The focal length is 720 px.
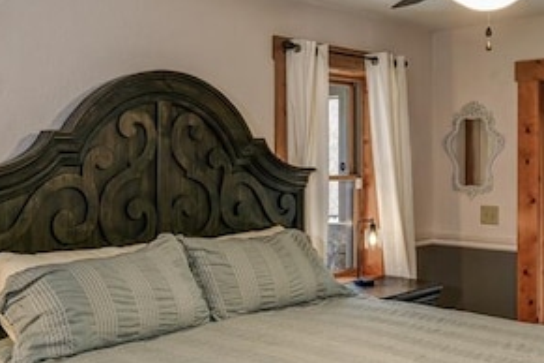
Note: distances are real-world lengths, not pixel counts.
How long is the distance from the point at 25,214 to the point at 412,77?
3.10 meters

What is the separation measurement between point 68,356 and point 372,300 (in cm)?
160

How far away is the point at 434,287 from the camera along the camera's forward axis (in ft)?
14.4

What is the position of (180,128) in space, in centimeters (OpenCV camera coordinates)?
(-45, -26, 350)

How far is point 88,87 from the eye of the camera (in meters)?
3.29

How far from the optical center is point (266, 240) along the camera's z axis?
350cm

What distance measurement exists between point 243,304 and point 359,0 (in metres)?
2.11

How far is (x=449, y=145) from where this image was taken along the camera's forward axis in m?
5.25

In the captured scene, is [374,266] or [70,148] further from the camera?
[374,266]

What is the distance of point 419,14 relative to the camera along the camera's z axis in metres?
4.72

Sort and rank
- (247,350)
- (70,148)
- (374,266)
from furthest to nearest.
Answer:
(374,266) > (70,148) > (247,350)

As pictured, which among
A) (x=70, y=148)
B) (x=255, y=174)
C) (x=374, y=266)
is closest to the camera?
(x=70, y=148)

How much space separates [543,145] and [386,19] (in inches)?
52.6

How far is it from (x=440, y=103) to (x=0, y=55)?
330cm

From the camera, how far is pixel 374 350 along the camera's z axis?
2.56m

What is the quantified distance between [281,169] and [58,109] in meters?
1.29

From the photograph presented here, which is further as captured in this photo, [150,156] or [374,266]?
[374,266]

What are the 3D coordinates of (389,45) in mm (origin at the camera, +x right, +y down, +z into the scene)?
(798, -919, 4913)

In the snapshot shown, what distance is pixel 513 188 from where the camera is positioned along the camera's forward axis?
16.2ft

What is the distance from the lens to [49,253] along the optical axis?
296 centimetres

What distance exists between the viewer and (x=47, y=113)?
10.3 feet

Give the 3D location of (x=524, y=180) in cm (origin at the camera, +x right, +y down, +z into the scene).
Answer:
(169, -1, 486)
